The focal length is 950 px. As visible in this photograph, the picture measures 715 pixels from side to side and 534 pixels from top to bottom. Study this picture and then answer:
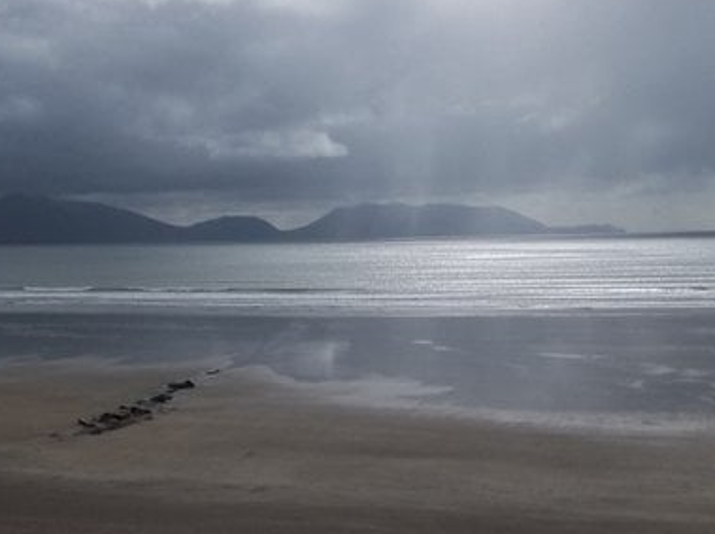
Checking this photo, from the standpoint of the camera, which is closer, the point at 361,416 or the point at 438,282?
the point at 361,416

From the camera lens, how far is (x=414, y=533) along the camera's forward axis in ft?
36.3

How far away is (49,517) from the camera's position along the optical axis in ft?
38.9

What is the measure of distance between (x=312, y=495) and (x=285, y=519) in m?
1.38

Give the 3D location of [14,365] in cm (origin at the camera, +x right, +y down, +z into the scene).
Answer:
(-1017, 292, 2816)

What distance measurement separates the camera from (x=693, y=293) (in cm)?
5239

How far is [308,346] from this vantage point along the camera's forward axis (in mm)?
31678

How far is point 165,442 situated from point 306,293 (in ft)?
134

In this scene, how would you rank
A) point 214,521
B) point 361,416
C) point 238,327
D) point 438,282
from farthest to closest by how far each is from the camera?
point 438,282 > point 238,327 > point 361,416 > point 214,521

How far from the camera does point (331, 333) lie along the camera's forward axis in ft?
117

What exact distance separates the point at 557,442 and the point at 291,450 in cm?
458

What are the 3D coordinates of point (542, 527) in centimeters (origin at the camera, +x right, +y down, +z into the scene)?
(220, 311, 1126)

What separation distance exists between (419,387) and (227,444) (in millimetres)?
7103

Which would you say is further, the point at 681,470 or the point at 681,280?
the point at 681,280

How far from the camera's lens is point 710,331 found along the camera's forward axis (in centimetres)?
3355

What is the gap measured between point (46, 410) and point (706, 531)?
14.6 metres

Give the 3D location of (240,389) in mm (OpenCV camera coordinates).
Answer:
(-2850, 2999, 23129)

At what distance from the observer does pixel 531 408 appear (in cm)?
1971

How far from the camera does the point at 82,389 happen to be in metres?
23.5

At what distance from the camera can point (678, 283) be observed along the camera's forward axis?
6093 cm

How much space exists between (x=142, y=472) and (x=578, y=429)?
311 inches

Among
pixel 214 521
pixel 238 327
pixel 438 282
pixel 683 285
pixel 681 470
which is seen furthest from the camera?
pixel 438 282
